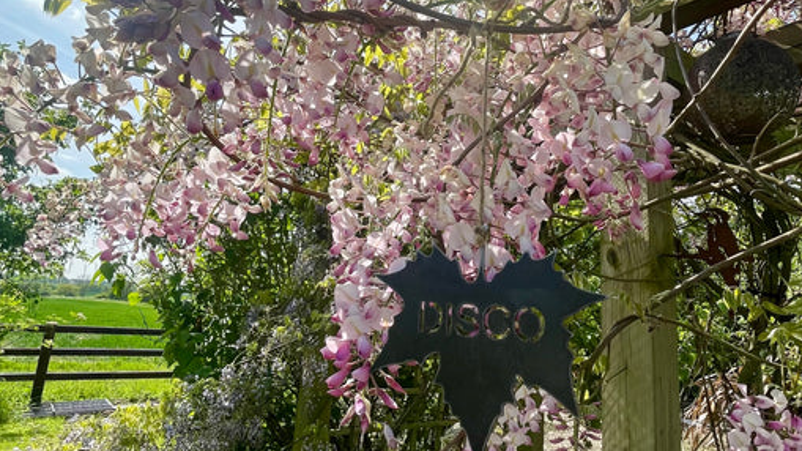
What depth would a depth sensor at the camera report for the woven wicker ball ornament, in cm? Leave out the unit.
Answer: 118.8
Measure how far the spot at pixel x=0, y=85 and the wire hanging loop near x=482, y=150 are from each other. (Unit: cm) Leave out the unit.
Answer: 59.7
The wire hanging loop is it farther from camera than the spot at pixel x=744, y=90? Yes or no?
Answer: no
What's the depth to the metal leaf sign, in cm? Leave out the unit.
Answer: 70.7
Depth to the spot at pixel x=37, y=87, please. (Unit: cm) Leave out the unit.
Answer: 85.3
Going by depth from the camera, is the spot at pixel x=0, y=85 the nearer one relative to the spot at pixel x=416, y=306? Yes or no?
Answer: no
